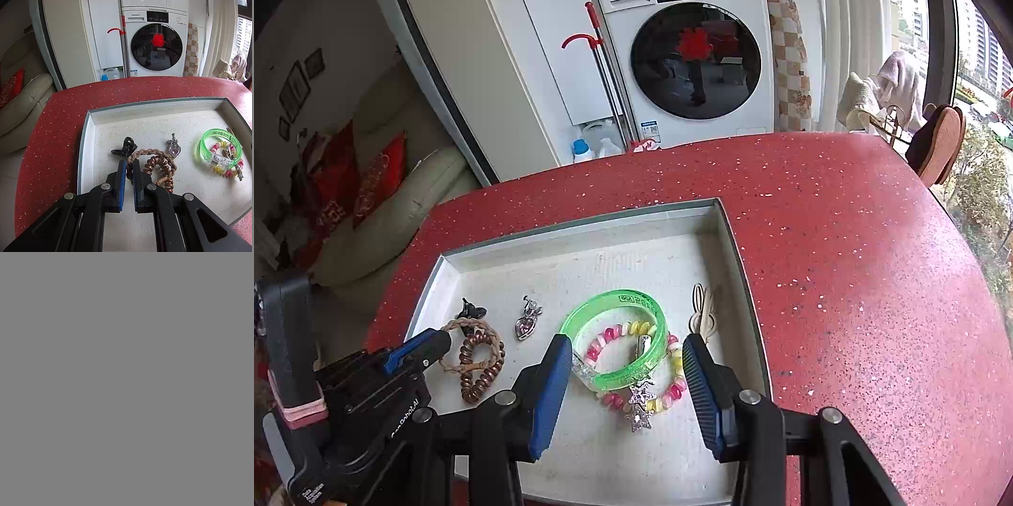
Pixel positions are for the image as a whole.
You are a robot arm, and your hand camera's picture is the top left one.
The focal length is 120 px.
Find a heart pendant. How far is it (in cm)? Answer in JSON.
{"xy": [174, 147], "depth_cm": 16.7}
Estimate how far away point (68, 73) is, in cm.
75.0
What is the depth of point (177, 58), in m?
0.97
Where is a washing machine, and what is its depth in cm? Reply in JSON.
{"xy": [156, 42], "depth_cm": 83.9}
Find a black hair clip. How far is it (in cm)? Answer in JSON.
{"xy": [126, 147], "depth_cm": 16.1}
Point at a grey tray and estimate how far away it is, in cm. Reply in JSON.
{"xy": [87, 139], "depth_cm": 17.0}
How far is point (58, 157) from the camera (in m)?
0.18
